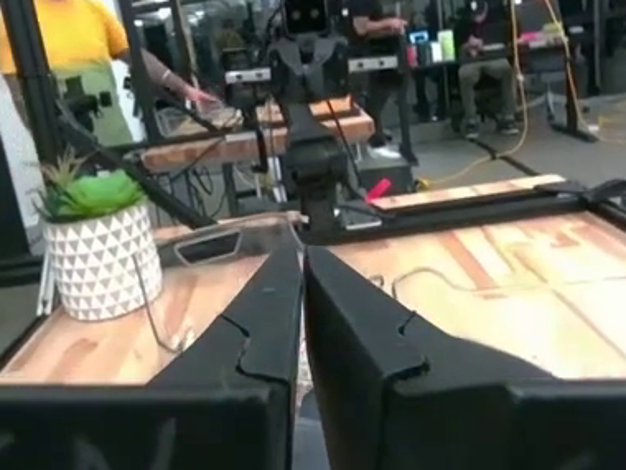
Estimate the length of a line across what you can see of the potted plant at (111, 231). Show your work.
Actual size ≈ 12.0 cm
Edges: (47, 245), (148, 223)
Size in pixels = sqrt((148 - 47)^2 + (245 - 223)^2) = 103 px
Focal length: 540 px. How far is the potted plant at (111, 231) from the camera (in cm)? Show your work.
Distance from the camera = focal length * actual size / size in pixels = 540 * 12.0 / 103 = 62.9 cm
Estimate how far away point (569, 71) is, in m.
4.063
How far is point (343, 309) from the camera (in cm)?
7.8
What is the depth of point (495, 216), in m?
0.741
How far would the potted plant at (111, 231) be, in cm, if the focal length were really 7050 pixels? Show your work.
Distance from the camera = focal length * actual size / size in pixels = 7050 * 12.0 / 103 = 821.4 cm
